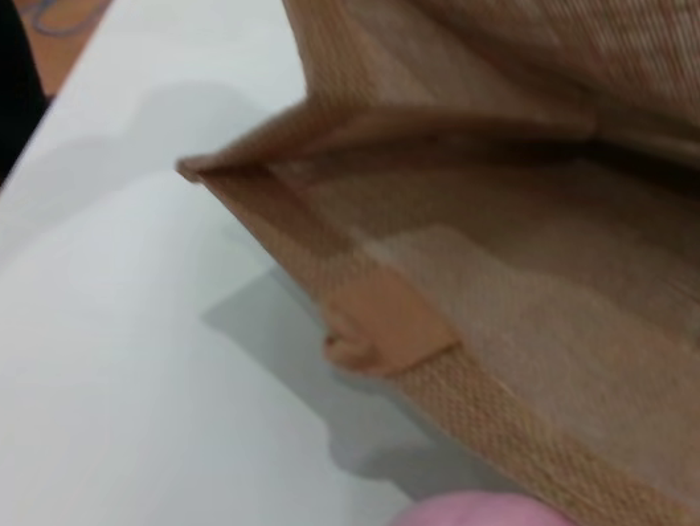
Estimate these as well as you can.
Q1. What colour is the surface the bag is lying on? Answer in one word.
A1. White

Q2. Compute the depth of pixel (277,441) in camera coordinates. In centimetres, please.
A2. The estimated depth of pixel (277,441) from the camera is 25.5 centimetres.

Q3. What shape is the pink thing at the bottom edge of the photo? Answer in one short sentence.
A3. The part in view is smooth and rounded, like a dome.

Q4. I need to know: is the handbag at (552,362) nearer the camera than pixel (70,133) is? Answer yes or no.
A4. Yes.

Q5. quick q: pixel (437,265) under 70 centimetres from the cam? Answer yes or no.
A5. Yes.

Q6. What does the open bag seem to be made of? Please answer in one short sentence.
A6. It seems to be made of a coarse woven fabric, like burlap or jute.

